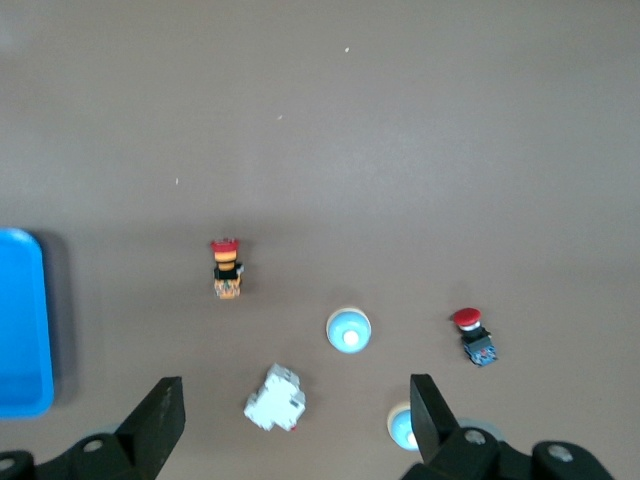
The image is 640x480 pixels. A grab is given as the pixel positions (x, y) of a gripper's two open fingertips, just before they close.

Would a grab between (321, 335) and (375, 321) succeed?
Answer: Yes

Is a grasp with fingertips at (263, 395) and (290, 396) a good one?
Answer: No

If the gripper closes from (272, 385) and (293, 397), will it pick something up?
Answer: No

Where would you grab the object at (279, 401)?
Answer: [[246, 391], [307, 400]]

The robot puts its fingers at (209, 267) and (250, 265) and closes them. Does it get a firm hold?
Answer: Yes

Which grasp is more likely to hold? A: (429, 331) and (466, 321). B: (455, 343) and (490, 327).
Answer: B

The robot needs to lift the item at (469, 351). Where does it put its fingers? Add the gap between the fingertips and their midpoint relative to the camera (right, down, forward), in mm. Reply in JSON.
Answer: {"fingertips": [[454, 341], [491, 327]], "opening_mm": 58, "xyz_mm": [221, 136, 565]}

